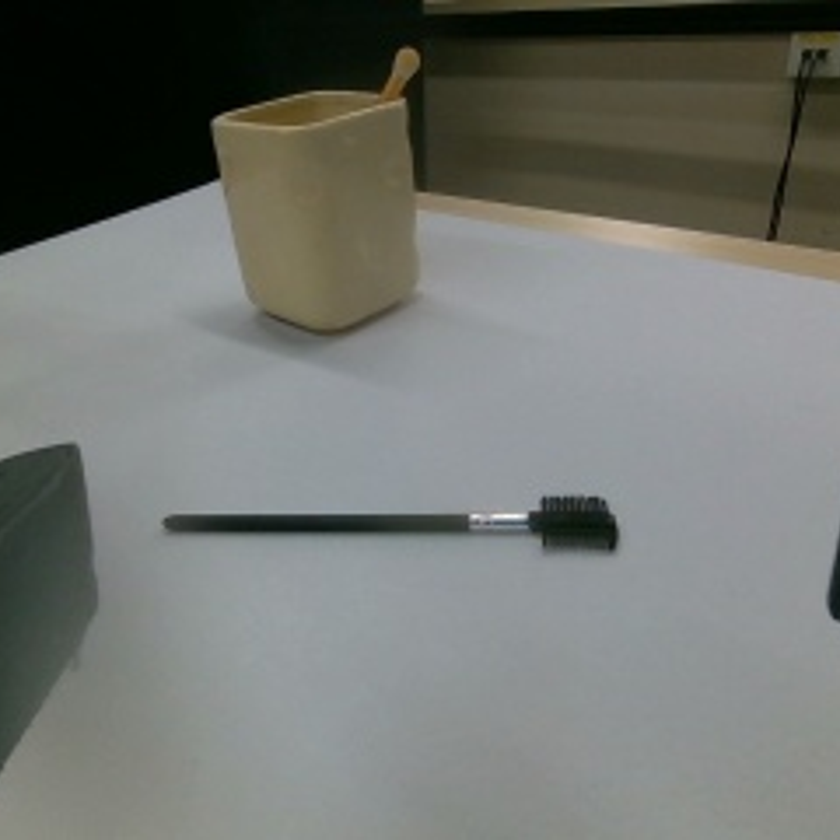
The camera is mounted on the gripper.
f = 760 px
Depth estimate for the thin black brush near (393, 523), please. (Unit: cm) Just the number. 27.3
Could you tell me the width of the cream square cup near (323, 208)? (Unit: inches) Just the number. 3.8
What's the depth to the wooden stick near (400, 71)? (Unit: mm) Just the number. 384
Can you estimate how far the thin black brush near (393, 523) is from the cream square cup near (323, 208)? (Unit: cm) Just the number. 17.7
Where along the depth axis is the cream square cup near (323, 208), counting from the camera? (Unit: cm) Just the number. 37.4
